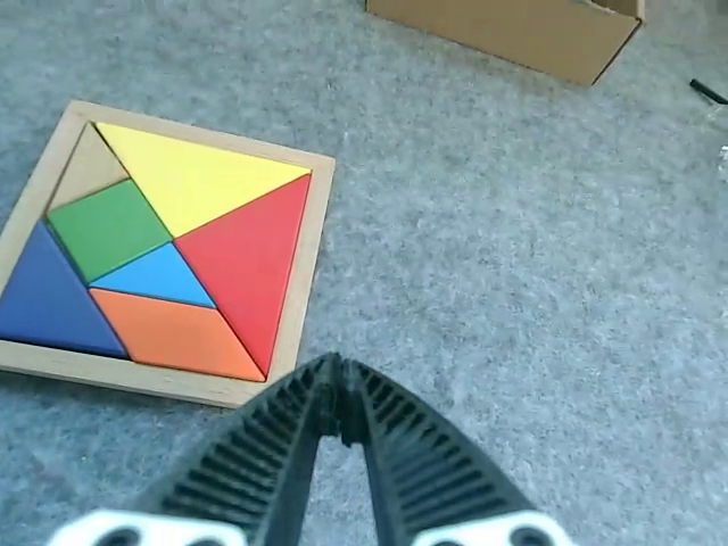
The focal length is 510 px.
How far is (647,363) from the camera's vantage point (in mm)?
241

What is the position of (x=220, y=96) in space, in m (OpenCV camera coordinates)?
(-0.078, -0.088, 0.256)

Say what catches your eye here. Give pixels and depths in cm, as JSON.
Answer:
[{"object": "green square", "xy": [108, 228], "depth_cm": 20.5}, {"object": "square wooden tray", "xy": [316, 239], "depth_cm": 22.4}, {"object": "red triangle", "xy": [251, 256], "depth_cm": 21.2}, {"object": "orange parallelogram", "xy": [176, 332], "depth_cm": 19.3}, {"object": "light blue triangle", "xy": [154, 276], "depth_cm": 20.0}, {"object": "yellow triangle", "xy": [195, 171], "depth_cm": 22.4}]

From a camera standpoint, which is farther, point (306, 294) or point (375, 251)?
point (375, 251)

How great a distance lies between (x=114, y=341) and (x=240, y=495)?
128mm

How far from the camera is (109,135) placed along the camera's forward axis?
223mm

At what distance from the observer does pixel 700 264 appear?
0.275 meters

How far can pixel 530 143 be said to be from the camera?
28.7 cm

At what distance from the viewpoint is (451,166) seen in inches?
10.53

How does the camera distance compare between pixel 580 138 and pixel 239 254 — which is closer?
pixel 239 254

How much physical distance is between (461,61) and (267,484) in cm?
28.0

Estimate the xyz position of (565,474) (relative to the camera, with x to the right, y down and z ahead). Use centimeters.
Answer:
(7.7, 8.2, 21.1)

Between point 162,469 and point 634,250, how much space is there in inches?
9.51

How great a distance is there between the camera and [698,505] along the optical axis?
0.714 ft

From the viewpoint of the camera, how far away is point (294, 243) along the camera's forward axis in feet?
0.719

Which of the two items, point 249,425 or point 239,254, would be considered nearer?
point 249,425

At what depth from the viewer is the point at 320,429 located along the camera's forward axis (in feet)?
0.369

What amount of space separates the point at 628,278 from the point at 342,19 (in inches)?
8.40
